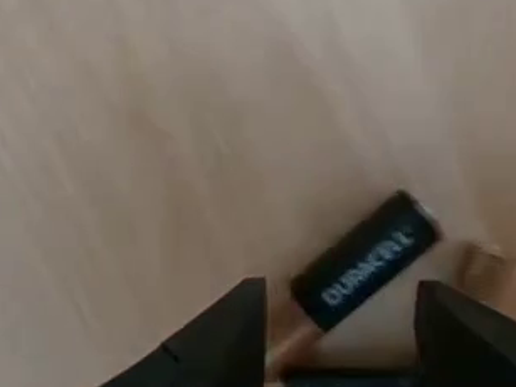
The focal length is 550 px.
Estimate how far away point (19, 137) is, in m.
0.116
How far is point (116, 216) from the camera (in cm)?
12.0
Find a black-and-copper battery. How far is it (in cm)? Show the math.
Position in the image: (394, 236)
Endpoints: (318, 257), (358, 306)
Size in pixels = √((358 − 318)² + (306 − 257)²) = 63 px
Real size ≈ 1.3 cm
Distance = focal length × real size / size in pixels = 550 × 1.3 / 63 = 11.3 cm
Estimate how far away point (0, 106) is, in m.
0.115
